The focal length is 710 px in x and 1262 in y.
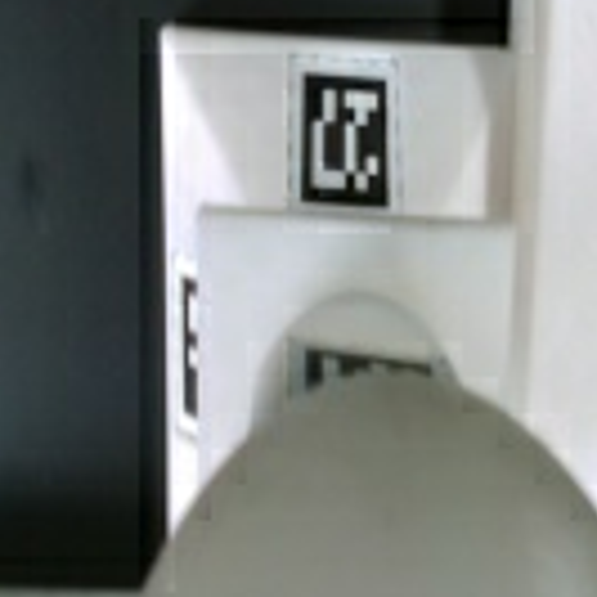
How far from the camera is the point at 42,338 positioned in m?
0.190

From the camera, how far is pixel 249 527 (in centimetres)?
6.5

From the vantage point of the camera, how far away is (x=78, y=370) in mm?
191

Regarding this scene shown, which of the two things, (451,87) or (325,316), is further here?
(451,87)

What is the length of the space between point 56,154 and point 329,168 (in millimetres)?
70

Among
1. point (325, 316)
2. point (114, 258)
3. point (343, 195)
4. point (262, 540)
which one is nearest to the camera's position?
point (262, 540)

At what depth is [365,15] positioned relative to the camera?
17.9cm

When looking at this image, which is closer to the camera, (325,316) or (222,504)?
(222,504)

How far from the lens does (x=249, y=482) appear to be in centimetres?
6.8

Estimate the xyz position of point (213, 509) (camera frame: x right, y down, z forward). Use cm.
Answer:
(-0.8, 1.1, 6.8)

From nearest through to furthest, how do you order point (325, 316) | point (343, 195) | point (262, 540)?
point (262, 540), point (325, 316), point (343, 195)

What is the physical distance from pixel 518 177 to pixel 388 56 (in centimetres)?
3.6

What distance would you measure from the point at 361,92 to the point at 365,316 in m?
0.055

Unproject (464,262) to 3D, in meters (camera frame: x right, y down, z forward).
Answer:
(0.029, -0.004, 0.124)

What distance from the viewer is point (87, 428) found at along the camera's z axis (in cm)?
19.3

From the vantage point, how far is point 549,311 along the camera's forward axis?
0.521 ft

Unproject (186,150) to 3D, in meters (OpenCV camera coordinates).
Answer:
(-0.026, -0.020, 0.171)

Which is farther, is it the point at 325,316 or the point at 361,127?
the point at 361,127

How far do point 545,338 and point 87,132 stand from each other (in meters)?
0.115

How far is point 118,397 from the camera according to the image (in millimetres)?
192

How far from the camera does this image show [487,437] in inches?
2.68
